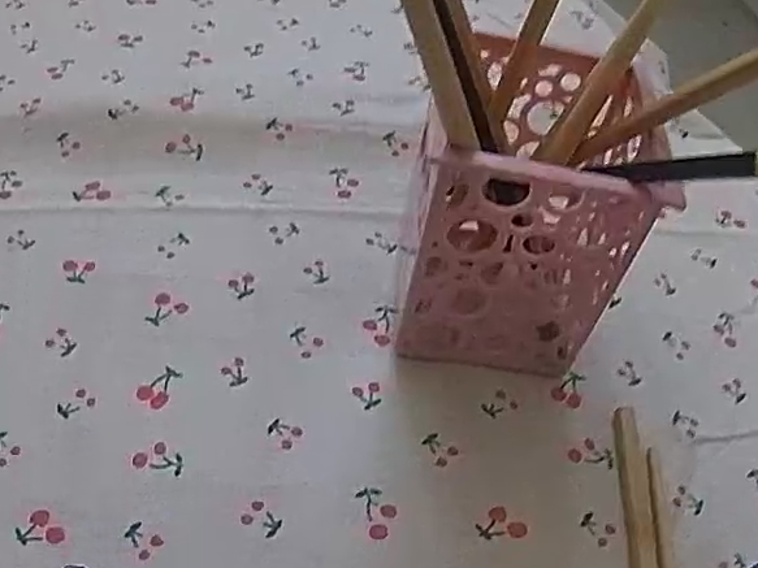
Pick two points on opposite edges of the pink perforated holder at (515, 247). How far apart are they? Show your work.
True span ≈ 11.7 cm
Edges: (518, 371), (571, 52)
Span in the image = √((571 - 518)² + (371 - 52)²) = 323 px
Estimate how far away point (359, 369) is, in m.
0.288
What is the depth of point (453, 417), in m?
0.283
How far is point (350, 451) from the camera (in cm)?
26.9
